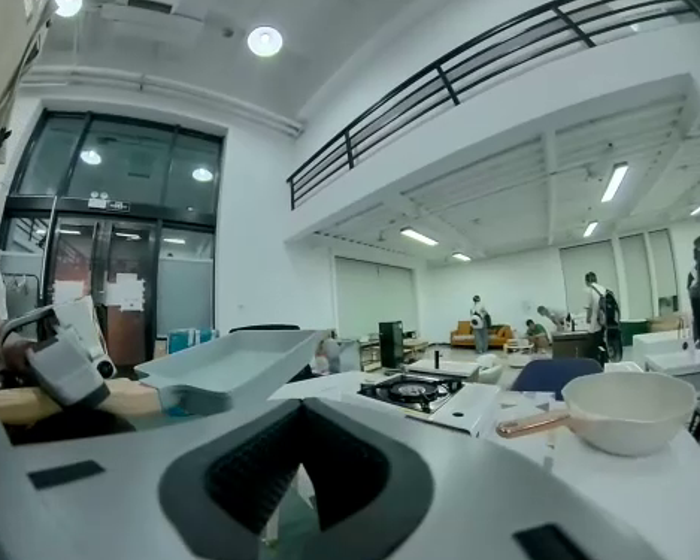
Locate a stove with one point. (x=420, y=389)
